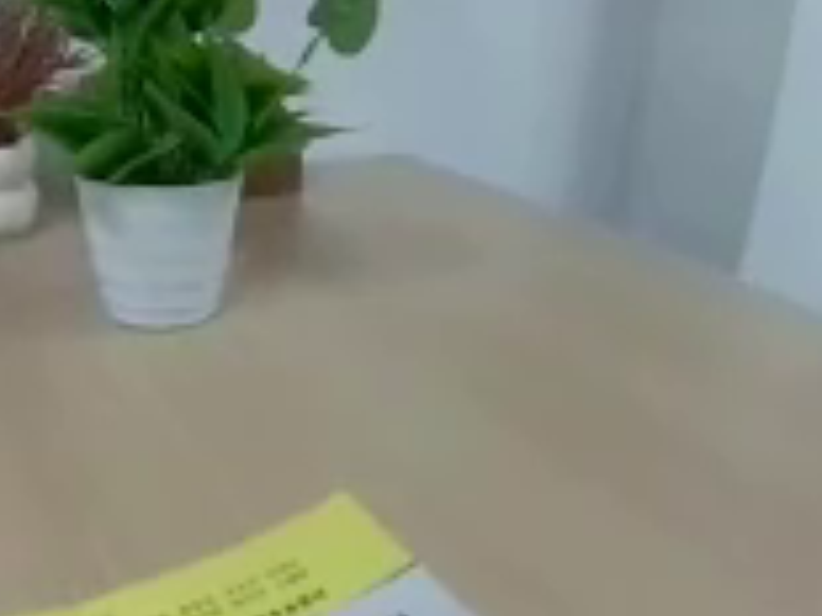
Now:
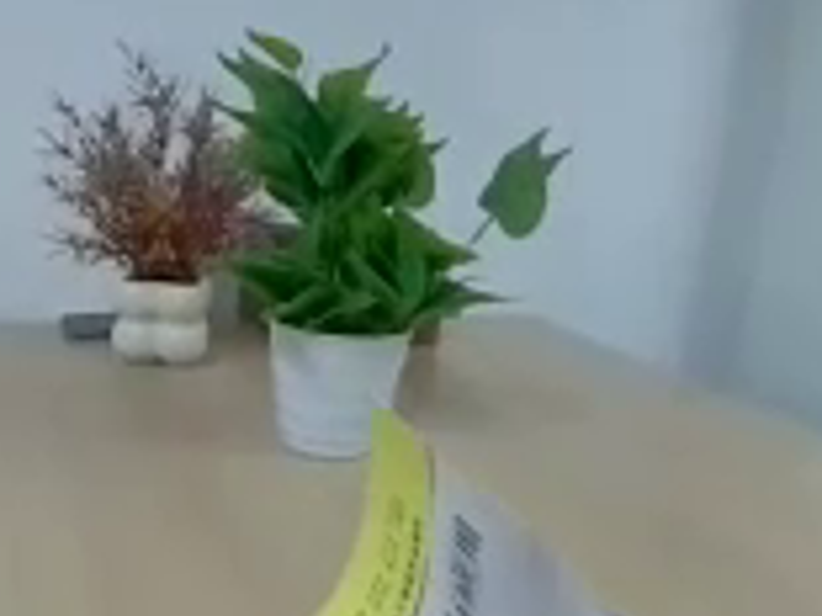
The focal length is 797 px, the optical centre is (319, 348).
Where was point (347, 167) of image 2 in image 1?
out of view
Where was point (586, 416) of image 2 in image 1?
[459, 262]
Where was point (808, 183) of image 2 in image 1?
[701, 7]
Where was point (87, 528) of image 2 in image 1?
out of view
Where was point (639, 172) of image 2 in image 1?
out of view
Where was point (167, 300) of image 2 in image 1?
out of view
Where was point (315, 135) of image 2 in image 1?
out of view
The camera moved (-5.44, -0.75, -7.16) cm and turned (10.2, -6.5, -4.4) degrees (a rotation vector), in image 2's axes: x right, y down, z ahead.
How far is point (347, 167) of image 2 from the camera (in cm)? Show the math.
In image 1: out of view, so can't triangulate
Depth by eye ≈ 52.3 cm
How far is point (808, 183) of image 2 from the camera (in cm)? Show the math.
In image 1: (701, 7)
Lens distortion: too large to triangulate
Depth by eye ≈ 126.3 cm
